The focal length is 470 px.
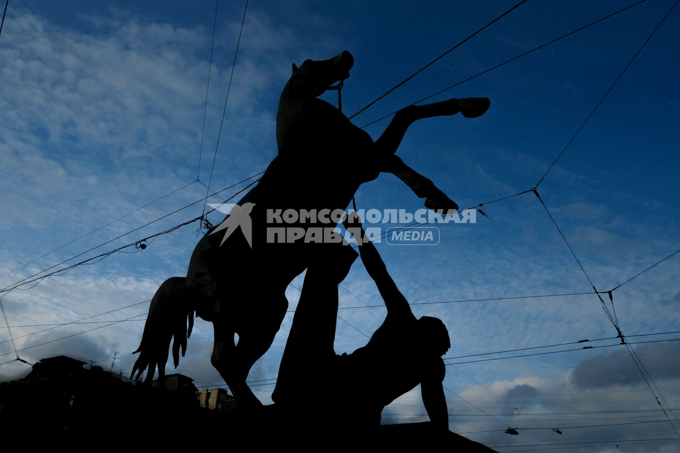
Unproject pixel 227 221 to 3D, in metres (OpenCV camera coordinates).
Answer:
(-0.93, -0.05, 3.88)

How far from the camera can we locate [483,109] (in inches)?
130

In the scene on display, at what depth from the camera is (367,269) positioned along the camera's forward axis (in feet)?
12.1

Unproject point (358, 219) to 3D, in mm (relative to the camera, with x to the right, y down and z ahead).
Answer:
(153, -60, 3850)

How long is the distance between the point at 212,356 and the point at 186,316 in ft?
1.81

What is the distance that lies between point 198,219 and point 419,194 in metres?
8.31

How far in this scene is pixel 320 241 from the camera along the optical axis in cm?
382

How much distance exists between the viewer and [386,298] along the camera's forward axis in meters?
3.59

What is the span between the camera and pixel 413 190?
3.46 metres

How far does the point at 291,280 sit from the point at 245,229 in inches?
22.9

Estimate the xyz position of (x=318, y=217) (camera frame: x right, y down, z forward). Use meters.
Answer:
(-0.17, -0.07, 3.78)

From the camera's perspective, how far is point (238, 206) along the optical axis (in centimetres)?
388

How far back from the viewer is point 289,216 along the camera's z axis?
3.77 m

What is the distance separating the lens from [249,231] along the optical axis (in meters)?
3.75

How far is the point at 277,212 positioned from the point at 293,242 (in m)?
0.27

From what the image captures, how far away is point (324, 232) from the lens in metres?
3.82

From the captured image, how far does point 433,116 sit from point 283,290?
6.03ft
